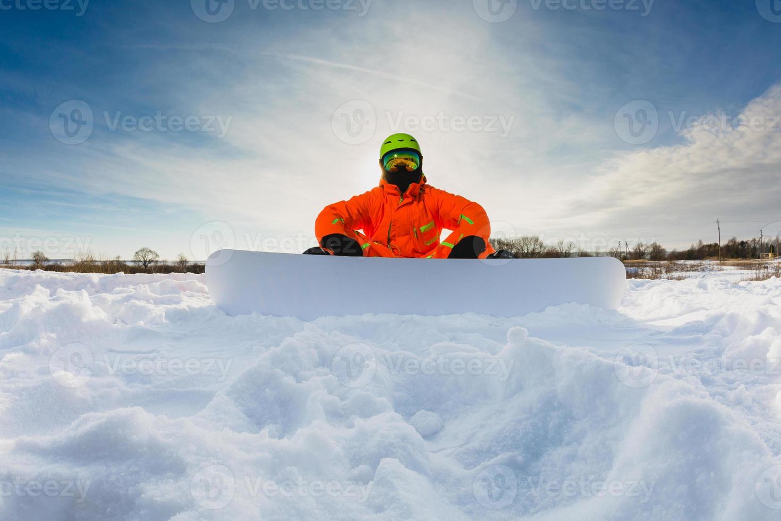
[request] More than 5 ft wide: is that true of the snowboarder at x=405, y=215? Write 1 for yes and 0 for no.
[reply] 0
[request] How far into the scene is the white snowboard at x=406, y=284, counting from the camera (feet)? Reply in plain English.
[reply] Close to 5.7 ft.
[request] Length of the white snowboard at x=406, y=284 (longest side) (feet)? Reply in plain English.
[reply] I'd say 5.1 ft.
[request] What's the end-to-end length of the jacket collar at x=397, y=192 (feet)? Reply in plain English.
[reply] Somewhere around 0.6 ft.
